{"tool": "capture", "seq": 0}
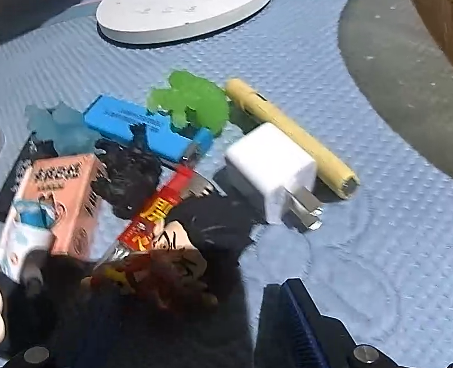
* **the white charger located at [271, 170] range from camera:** 0.13 m
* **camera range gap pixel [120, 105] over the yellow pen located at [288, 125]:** 0.04 m
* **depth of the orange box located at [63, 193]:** 0.15 m
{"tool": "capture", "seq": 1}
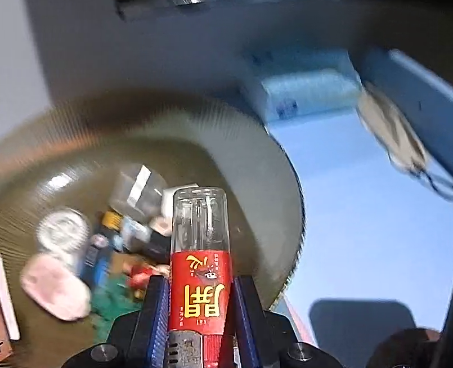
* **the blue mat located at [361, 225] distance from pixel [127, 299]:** 0.21 m
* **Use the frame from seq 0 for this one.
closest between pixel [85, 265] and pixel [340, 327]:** Pixel [340, 327]
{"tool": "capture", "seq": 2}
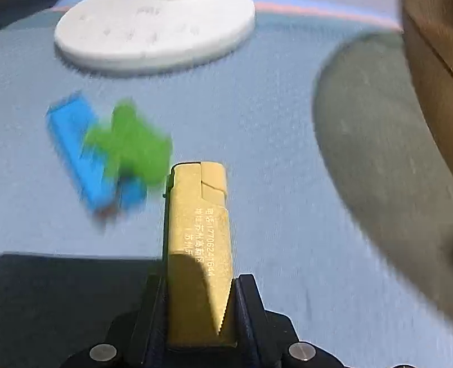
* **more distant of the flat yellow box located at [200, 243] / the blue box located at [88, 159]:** The blue box
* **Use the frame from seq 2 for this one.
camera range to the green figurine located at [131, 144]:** 0.14 m
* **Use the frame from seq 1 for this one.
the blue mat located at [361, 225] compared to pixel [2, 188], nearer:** Pixel [2, 188]
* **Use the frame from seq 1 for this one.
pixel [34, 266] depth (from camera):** 0.23 m
